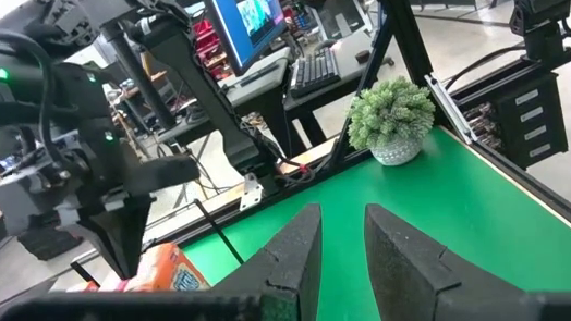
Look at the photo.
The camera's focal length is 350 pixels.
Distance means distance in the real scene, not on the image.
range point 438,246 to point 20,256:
5658 millimetres.
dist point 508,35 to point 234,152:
3439 millimetres.
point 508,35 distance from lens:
3099 millimetres.
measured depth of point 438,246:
74 millimetres.
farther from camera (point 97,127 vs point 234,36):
Point 234,36.
